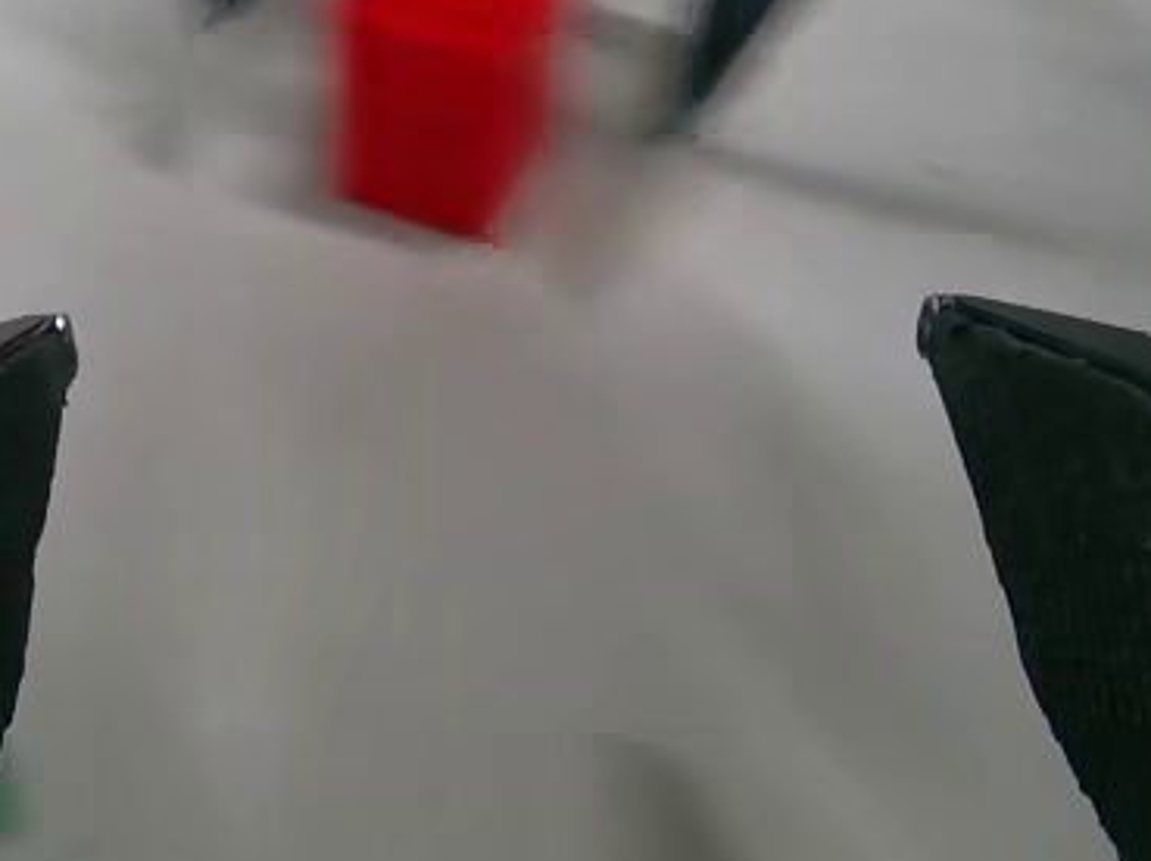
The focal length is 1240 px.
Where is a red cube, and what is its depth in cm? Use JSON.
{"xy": [450, 10], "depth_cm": 17.9}
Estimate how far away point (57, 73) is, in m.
0.233
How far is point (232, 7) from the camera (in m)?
0.200
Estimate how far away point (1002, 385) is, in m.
0.091
